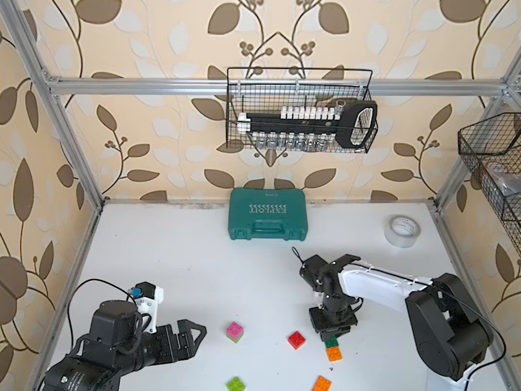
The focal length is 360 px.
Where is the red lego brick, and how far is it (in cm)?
(296, 339), 90.5 cm
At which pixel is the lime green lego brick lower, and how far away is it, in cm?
(235, 386), 83.5 cm
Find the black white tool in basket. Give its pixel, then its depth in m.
(352, 123), 0.848 m
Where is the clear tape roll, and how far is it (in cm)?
(401, 230), 114.3 cm
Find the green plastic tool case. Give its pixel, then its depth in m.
(254, 214), 1.141 m
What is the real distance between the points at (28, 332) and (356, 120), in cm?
93.3
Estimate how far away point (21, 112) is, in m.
0.871
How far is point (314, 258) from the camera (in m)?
0.831
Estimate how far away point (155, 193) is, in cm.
124.8
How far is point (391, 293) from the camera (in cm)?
58.8
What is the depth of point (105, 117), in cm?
101.8
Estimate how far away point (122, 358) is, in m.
0.556
